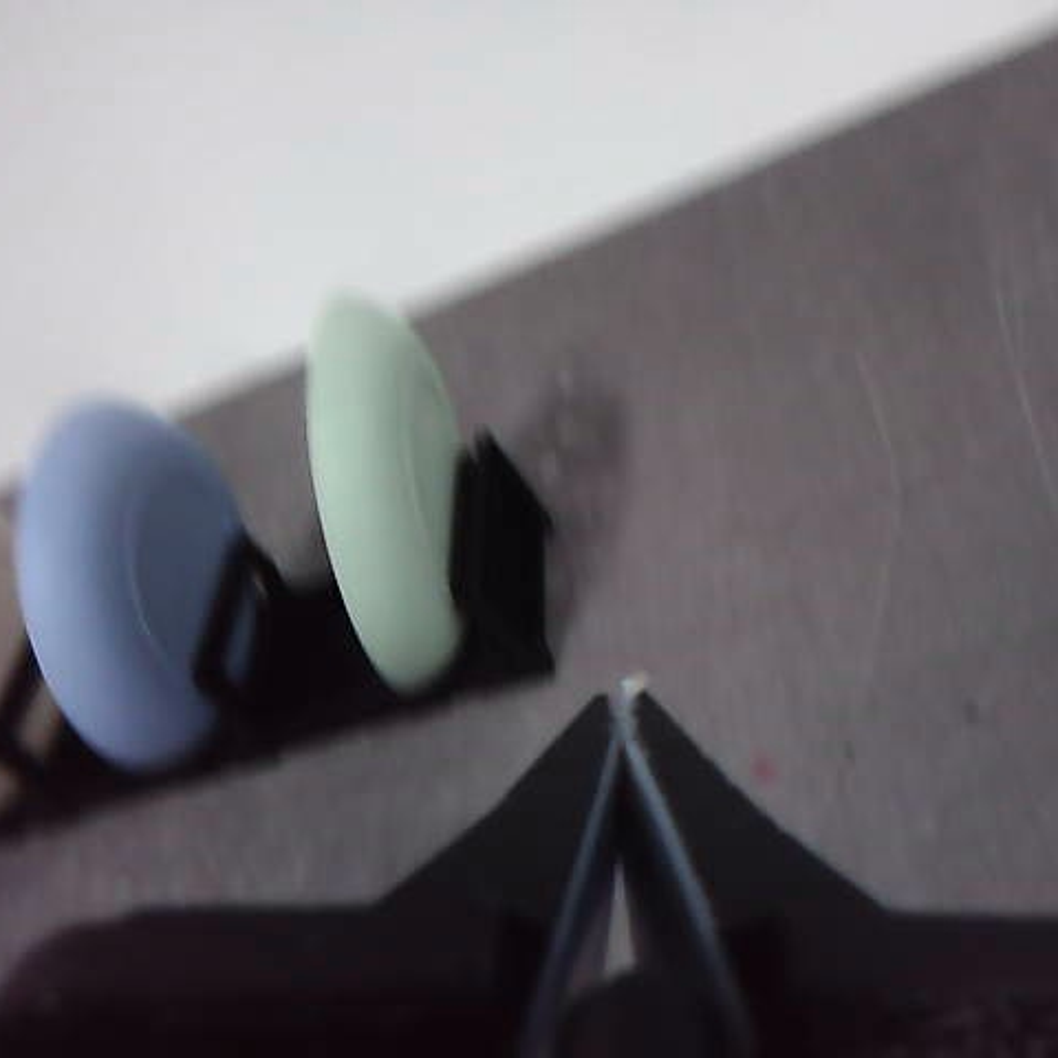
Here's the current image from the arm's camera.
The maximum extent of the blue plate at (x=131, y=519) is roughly 7 inches.
